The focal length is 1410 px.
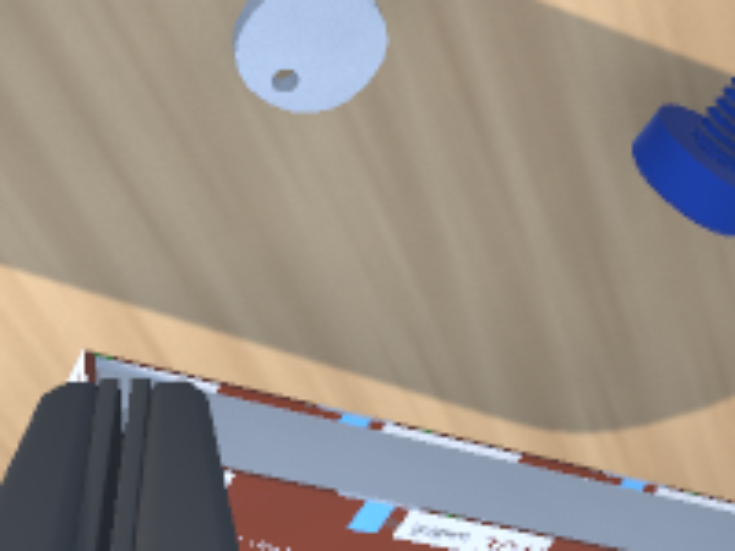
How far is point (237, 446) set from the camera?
0.765ft

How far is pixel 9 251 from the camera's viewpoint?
0.702 feet

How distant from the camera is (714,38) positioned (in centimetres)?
21.5

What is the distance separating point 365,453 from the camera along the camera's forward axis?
248 millimetres

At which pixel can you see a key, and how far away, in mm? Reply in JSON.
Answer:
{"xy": [339, 1], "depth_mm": 193}

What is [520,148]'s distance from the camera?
0.726ft
